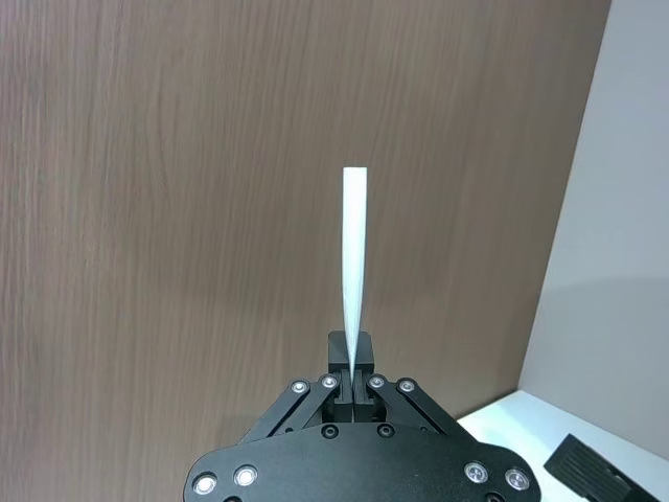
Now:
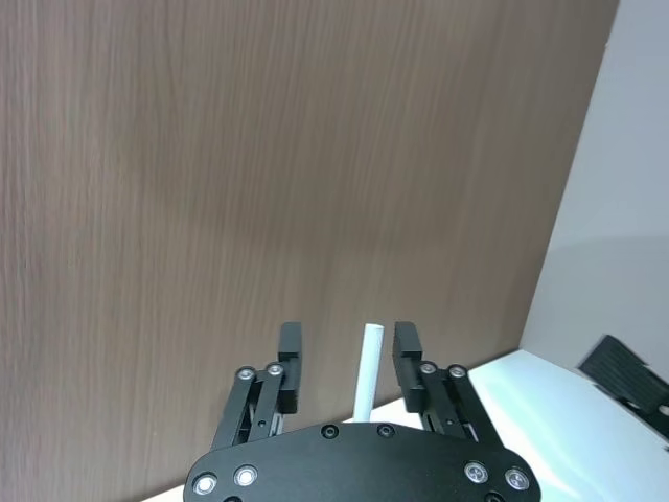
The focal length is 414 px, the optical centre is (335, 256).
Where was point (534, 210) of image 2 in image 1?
[527, 253]
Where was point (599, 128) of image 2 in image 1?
[588, 171]
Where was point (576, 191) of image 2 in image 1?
[568, 233]
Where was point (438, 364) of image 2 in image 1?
hidden
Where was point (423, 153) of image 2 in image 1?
[412, 211]
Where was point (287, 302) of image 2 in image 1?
[280, 365]
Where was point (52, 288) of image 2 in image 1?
[48, 370]
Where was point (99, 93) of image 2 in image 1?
[96, 187]
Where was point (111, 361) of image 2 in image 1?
[105, 435]
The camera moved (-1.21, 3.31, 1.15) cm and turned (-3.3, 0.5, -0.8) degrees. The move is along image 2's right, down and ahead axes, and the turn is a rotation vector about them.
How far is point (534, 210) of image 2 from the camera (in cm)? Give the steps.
Same point in image 1: (527, 253)
Lens distortion: small
Corrected for the turn = (527, 253) rotated by (3.3, -0.5, 0.8) degrees = (523, 232)
Disparity in y = 232 - 210 = 22 px
Pixels from centre = 232 - 256 = -24 px
Depth = (focal length · move down - pixels from centre · move ahead) / disparity = (414 · 3.31 - (-24) · 1.15) / 22 = (1370.34 - (-27.6)) / 22 = 1397.94 / 22 = 63.5 cm
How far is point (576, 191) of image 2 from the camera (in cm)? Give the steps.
Same point in image 1: (568, 233)
Lens distortion: small
Corrected for the turn = (568, 233) rotated by (3.3, -0.5, 0.8) degrees = (565, 212)
Disparity in y = 212 - 191 = 21 px
Pixels from centre = 212 - 256 = -44 px
Depth = (focal length · move down - pixels from centre · move ahead) / disparity = (414 · 3.31 - (-44) · 1.15) / 21 = (1370.34 - (-50.6)) / 21 = 1420.94 / 21 = 67.7 cm
